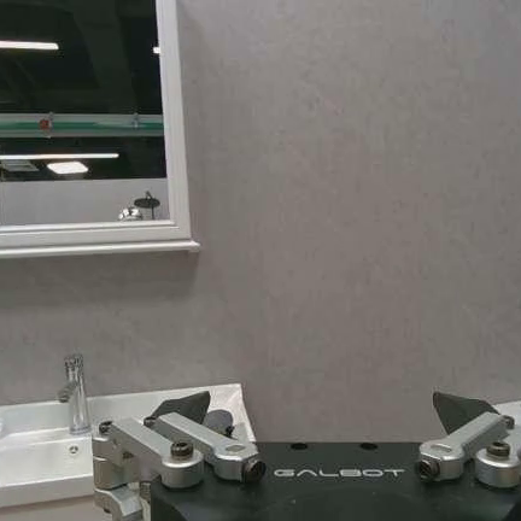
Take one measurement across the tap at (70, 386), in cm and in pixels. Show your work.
True span: about 19.6 cm
Edges: (67, 356), (77, 433)
Span in pixels = sqrt((77 - 67)^2 + (433 - 356)^2) = 78 px
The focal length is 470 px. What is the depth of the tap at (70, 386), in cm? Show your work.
Depth = focal length * true span / span in pixels = 470 * 19.6 / 78 = 118.1 cm
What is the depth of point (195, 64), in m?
1.28
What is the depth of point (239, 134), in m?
1.30
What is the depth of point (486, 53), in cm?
144.2
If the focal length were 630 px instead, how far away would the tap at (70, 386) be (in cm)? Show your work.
Depth = focal length * true span / span in pixels = 630 * 19.6 / 78 = 158.3 cm
